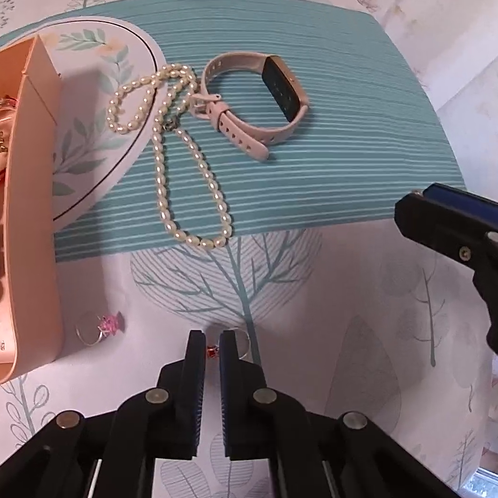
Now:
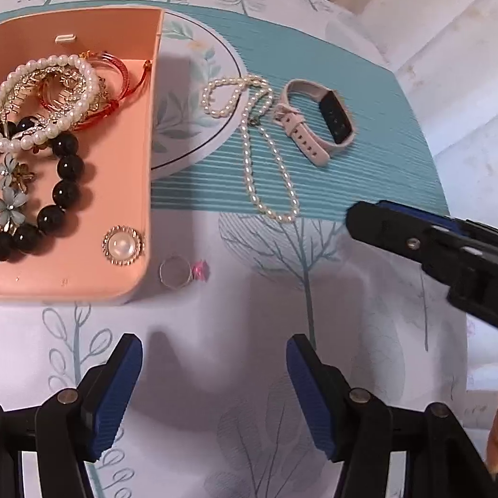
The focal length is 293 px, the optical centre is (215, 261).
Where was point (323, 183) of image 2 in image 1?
[269, 181]
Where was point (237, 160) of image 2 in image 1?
[150, 181]
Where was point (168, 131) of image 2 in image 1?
[73, 167]
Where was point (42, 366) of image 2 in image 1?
[3, 416]
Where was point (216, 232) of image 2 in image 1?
[128, 276]
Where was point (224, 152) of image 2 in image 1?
[133, 176]
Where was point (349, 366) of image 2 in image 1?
[315, 405]
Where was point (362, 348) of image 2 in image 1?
[334, 383]
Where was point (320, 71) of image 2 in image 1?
[267, 34]
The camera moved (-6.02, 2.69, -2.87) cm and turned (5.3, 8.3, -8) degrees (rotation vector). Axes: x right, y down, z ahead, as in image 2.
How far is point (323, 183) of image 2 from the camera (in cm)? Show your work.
Same point in image 1: (269, 181)
Lens distortion: too large to triangulate
Estimated depth ~ 17.9 cm
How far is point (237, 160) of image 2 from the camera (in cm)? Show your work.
Same point in image 1: (150, 181)
Lens distortion: small
Corrected for the turn = (150, 181) rotated by (-5.3, -8.3, 8) degrees = (116, 195)
Disparity in x = 116 - 237 = -121 px
Pixels from centre = 116 - 215 = -99 px
Depth = (focal length * move right - pixels from centre * move ahead) / disparity = (293 * (-6.02) - (-99) * (-2.87)) / (-121) = (-1763.86 - 284.13) / (-121) = -2047.99 / (-121) = 16.9 cm
